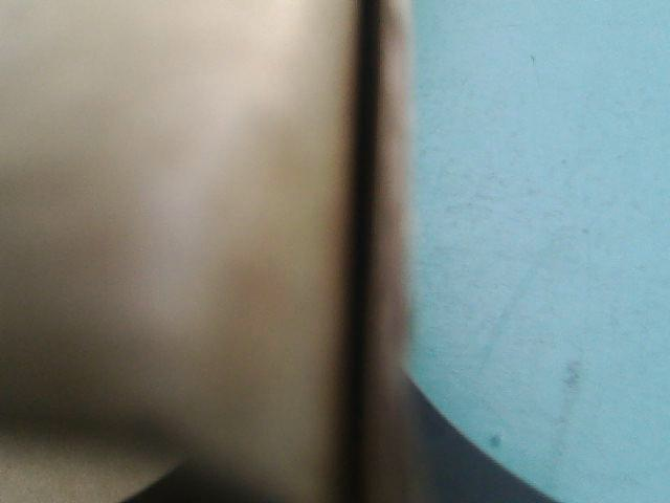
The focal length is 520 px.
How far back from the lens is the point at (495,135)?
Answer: 23.4 cm
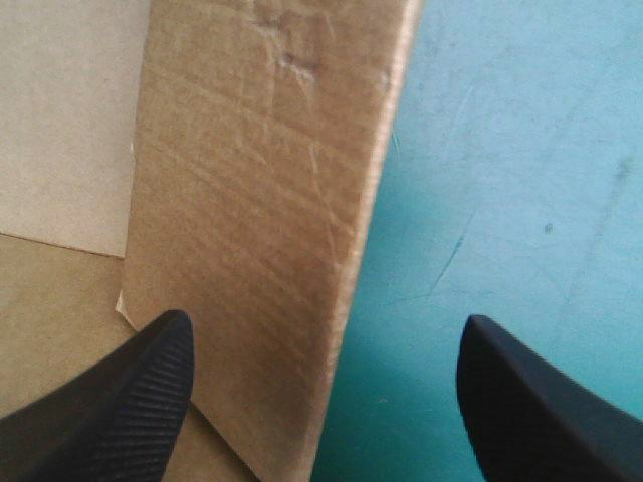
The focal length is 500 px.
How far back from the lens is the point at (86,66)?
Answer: 20.2 cm
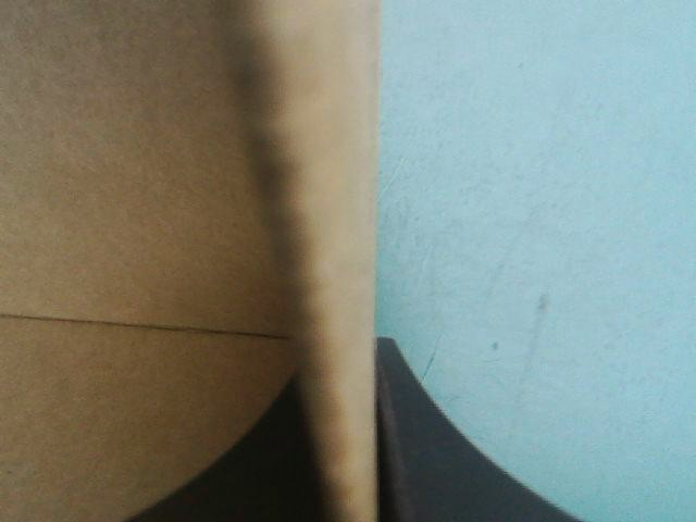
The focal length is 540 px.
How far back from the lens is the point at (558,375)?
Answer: 31.8 cm
